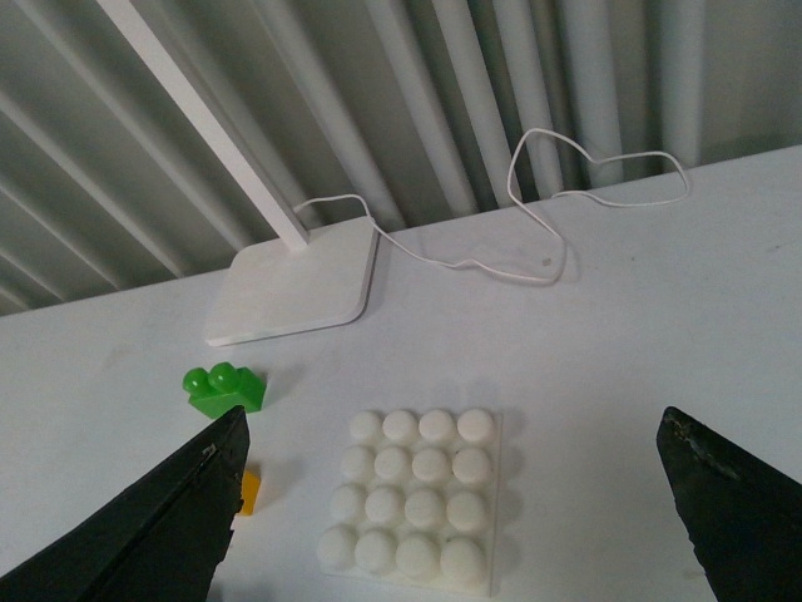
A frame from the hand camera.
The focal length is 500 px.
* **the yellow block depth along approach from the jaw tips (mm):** 220
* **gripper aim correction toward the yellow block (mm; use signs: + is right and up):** (-138, -277)
